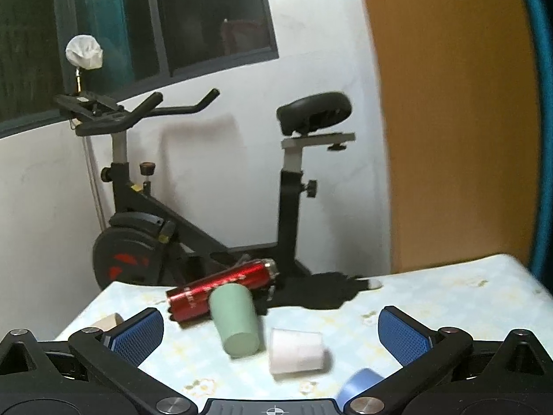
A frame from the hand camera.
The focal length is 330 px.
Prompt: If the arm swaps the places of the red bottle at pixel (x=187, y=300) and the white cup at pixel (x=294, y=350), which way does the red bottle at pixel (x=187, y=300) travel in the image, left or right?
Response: right

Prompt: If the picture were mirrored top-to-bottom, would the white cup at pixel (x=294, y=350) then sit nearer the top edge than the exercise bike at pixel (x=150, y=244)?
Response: yes

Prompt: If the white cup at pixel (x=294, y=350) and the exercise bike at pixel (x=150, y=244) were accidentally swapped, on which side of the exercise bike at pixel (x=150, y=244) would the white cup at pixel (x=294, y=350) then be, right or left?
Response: left

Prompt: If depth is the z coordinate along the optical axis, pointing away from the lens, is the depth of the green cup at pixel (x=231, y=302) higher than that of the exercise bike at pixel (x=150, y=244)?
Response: no

